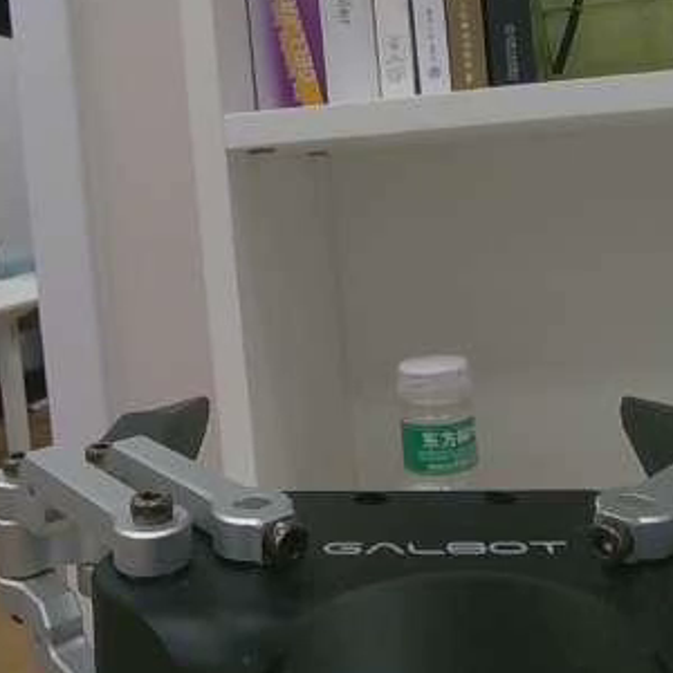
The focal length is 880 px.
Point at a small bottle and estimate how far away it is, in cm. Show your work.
Position in the image: (436, 384)
Edge pixels: (402, 425), (474, 419)
Span in pixels = √((474 - 402)² + (425 - 419)²) = 72 px
Real span ≈ 3.8 cm
Distance from the camera = focal length × real span / span in pixels = 880 × 3.8 / 72 = 46.4 cm
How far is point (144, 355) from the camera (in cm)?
74.2
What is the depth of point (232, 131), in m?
0.458
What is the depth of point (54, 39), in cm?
72.9
